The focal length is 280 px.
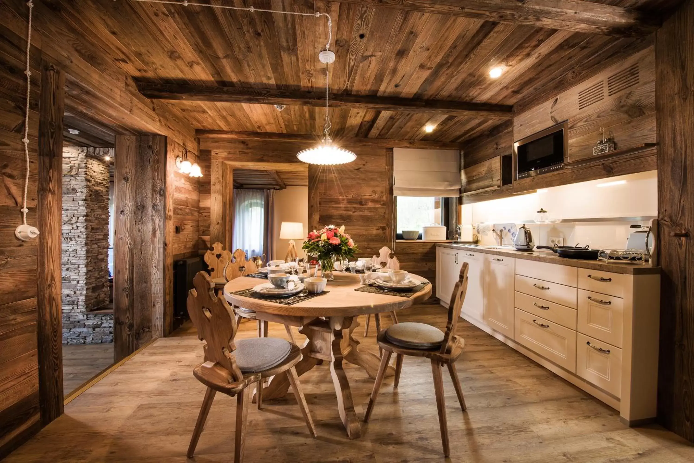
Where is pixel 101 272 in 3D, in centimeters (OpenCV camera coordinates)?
(-363, 60, 419)

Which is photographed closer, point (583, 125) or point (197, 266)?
point (583, 125)

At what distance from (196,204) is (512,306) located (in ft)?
12.9

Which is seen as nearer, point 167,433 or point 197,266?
point 167,433

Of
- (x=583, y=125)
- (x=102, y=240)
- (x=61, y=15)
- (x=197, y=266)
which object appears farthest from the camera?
(x=102, y=240)

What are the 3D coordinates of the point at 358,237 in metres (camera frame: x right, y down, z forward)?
(0.18, 0.10, 4.27)

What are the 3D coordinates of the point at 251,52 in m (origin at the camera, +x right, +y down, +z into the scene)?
(-0.73, -1.37, 2.17)

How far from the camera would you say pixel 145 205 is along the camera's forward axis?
296cm

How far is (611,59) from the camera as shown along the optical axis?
206 centimetres

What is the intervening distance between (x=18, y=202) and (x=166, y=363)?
156 centimetres

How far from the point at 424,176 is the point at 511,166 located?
118 centimetres

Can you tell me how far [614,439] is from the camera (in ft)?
5.10

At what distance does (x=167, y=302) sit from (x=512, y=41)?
12.8ft

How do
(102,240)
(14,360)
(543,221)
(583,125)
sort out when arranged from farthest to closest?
(102,240)
(543,221)
(583,125)
(14,360)

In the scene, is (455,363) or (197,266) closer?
(455,363)

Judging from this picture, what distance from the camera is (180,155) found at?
3.36 metres

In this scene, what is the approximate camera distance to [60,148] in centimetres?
176

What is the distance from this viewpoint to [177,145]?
329 cm

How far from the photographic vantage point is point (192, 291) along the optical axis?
4.17 ft

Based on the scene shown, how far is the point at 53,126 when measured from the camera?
1699 mm

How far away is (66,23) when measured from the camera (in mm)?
1799

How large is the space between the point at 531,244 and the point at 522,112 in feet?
4.60

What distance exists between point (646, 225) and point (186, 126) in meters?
4.61
